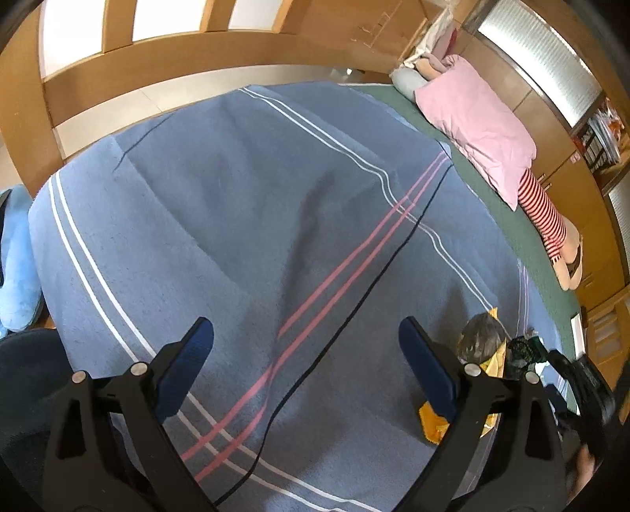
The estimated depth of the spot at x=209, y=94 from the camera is 30.2 cm.
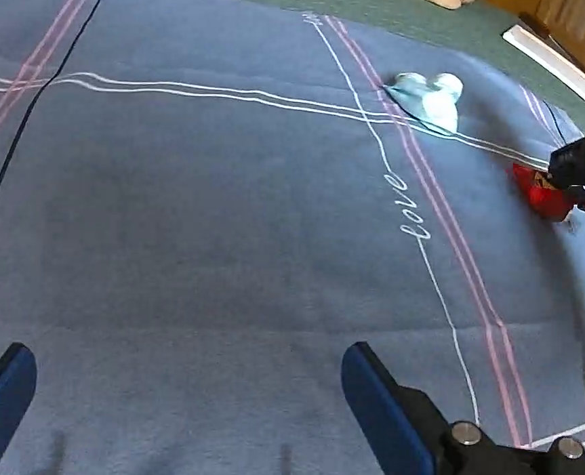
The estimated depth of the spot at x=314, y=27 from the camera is 51.4 cm.
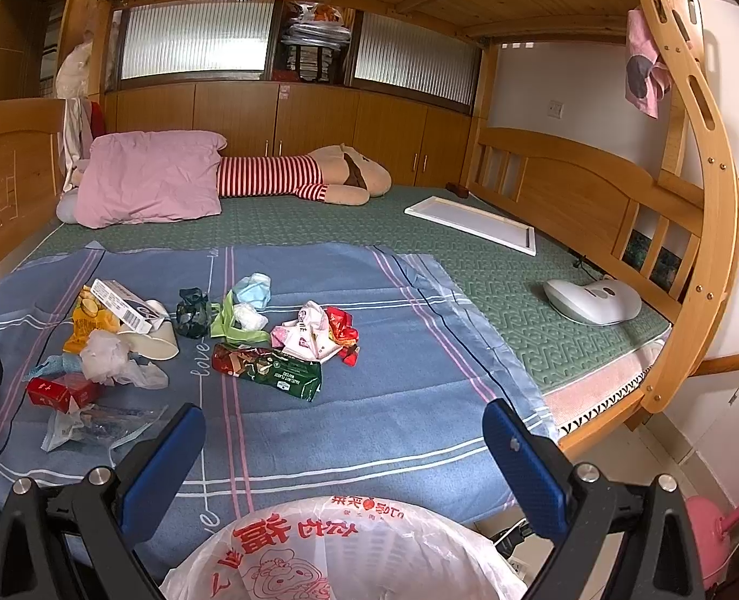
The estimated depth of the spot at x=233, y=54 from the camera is 114.1 cm.
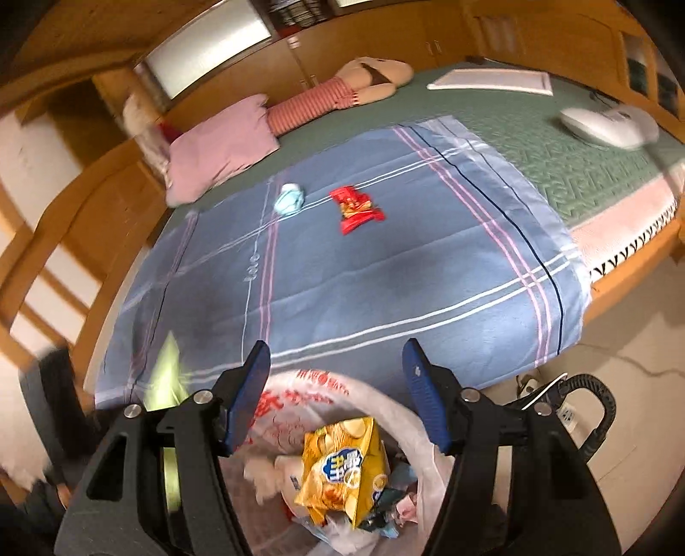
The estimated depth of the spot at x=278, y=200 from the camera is 50.3 cm.
